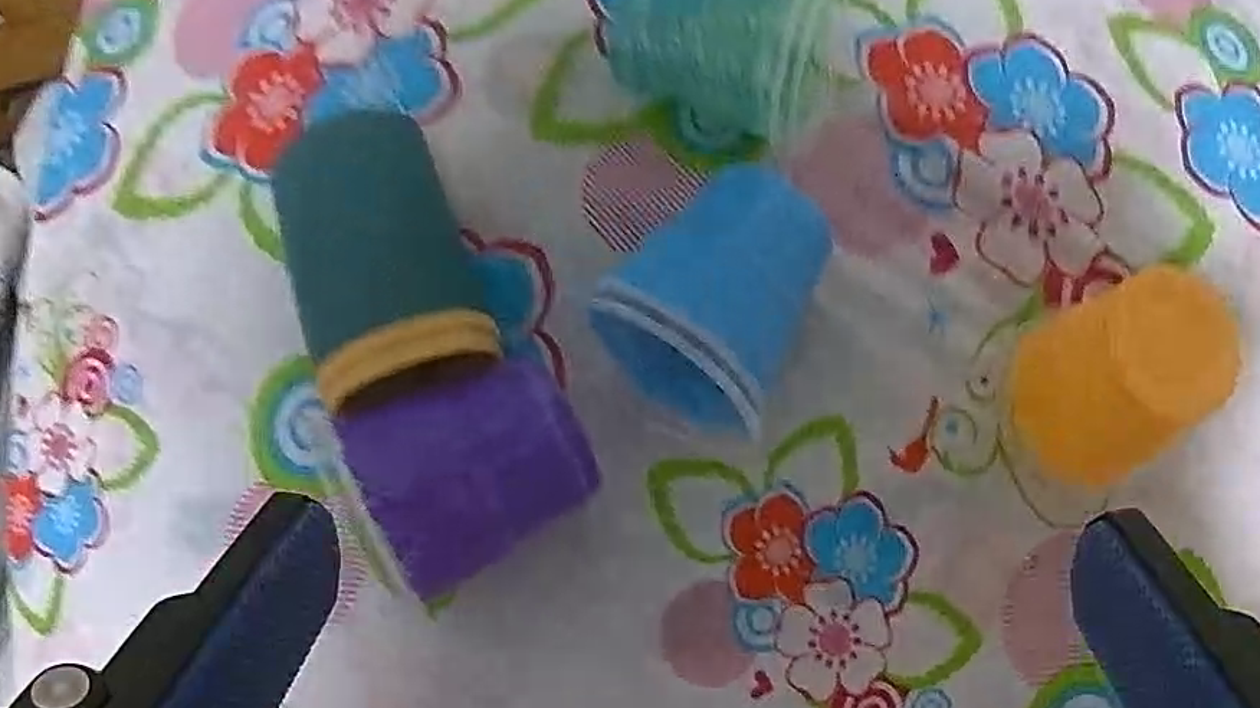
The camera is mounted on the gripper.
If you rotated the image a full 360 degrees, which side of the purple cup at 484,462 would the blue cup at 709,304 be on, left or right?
right

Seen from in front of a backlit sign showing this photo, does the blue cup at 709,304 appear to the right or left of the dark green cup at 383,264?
right

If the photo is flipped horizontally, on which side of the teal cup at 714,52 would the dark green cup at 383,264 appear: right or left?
right

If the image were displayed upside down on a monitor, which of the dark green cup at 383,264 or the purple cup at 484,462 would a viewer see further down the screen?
the dark green cup

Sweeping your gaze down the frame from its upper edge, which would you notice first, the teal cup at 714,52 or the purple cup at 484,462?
the teal cup

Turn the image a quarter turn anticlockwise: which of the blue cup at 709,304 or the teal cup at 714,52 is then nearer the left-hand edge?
the teal cup

